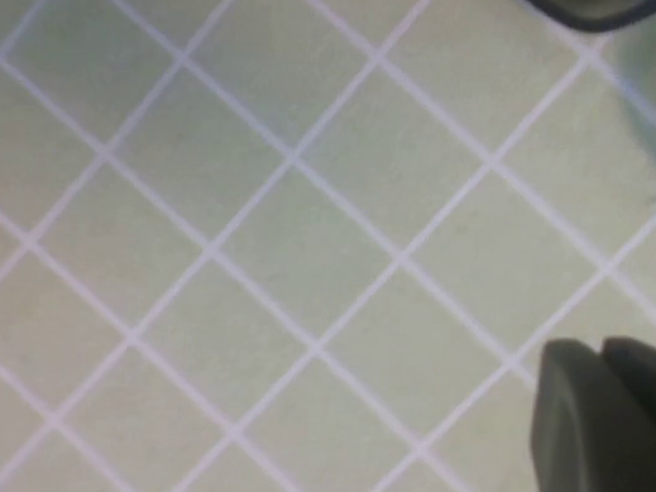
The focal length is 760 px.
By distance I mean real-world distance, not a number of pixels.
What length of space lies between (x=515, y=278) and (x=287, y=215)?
0.077 metres

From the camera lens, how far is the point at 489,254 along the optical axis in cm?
24.8

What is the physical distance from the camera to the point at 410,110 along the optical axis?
0.248 metres

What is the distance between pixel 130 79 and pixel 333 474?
0.148m

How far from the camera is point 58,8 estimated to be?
0.253 metres

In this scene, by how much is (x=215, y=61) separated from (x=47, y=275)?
9.3cm

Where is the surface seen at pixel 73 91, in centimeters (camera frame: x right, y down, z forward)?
(-8.4, -5.1, 25.4)

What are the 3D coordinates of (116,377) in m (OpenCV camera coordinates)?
(-0.073, 0.046, 0.263)

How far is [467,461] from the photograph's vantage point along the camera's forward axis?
0.835 feet

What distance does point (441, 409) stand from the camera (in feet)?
0.834

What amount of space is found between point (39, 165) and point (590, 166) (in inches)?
7.05

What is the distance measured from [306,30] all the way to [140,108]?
60 mm

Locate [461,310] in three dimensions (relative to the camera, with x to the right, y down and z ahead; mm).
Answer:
(44, 21, 250)

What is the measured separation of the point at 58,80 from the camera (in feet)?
0.833

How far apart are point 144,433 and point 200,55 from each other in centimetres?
12.9

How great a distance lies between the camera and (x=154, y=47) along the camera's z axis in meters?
0.251

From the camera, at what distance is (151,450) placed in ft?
0.865

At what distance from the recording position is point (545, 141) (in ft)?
0.800
